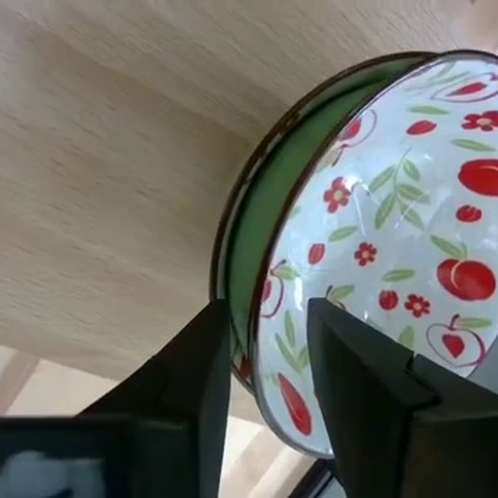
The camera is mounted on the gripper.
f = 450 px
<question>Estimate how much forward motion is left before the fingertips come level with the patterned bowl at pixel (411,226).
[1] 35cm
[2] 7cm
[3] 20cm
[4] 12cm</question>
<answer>[2] 7cm</answer>
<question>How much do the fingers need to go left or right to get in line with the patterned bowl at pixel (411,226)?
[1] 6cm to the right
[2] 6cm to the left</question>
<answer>[1] 6cm to the right</answer>
